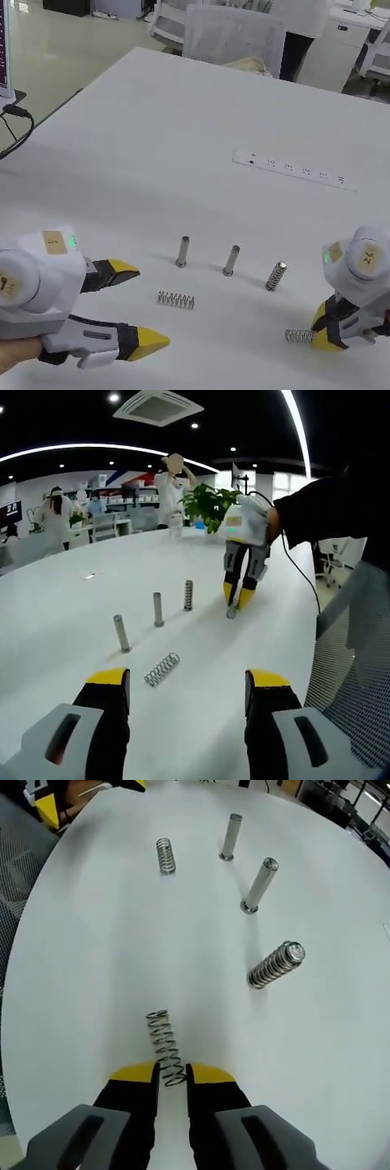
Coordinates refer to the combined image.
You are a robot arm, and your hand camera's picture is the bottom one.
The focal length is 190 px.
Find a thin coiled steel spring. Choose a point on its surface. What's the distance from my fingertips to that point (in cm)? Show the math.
Where the fingertips would meet: pixel (174, 1068), depth ≈ 12.5 cm
Thin coiled steel spring: pixel (166, 1043), depth ≈ 12.8 cm
Forward = object depth − fingertip depth = 12.8 − 12.5 = 0.3 cm
Right of the fingertips ≈ -0.6 cm
Down from the fingertips ≈ -1.8 cm
Straight-line distance = √(forward² + right² + down²) = √(0.3² + (-0.6)² + (-1.8)²) = 1.9 cm
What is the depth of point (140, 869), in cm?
17.1
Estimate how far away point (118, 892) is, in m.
0.164
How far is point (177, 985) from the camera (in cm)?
13.9
